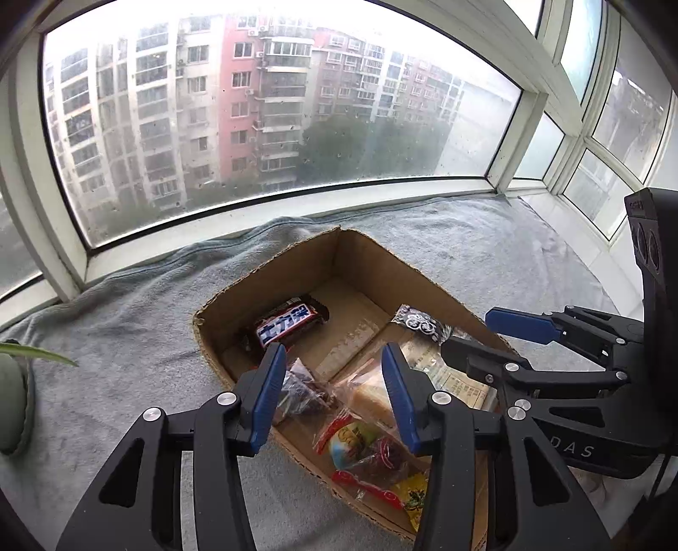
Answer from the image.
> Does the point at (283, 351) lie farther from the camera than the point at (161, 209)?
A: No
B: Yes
A: No
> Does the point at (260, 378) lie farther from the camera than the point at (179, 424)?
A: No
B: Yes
B: Yes
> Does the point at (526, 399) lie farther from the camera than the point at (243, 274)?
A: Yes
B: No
B: No
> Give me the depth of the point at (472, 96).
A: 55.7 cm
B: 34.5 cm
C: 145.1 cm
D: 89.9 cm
B: 34.5 cm
